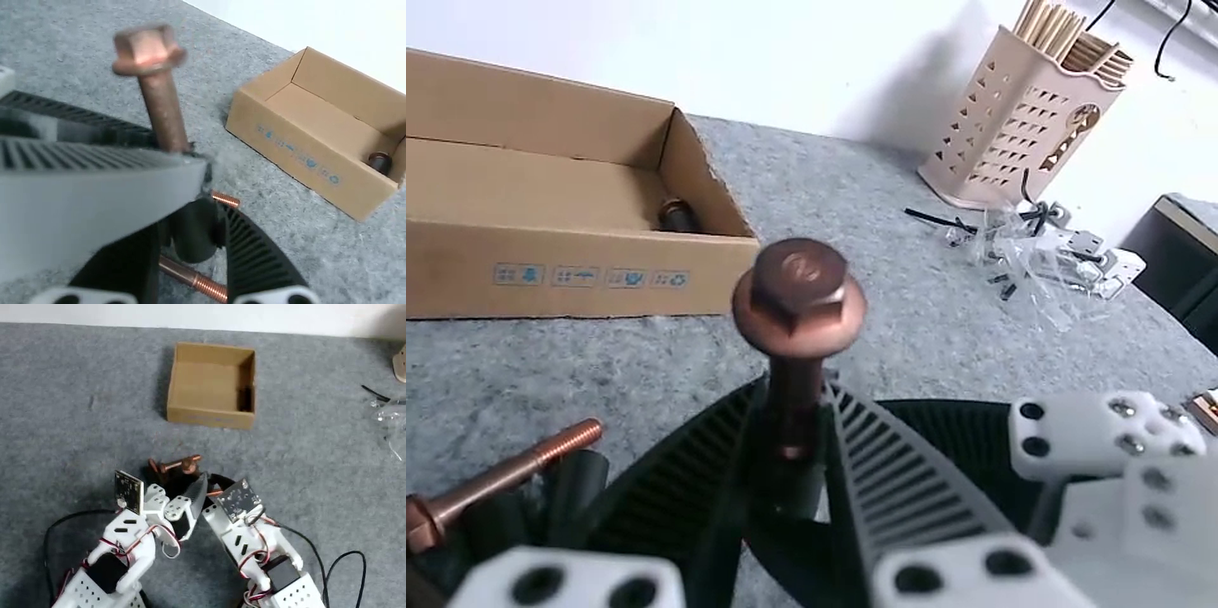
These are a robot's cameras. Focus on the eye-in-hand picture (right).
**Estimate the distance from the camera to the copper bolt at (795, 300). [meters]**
around 0.094 m

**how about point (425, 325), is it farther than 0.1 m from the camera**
yep

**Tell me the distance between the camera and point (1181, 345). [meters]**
around 0.492 m

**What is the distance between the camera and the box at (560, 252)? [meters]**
around 0.248 m

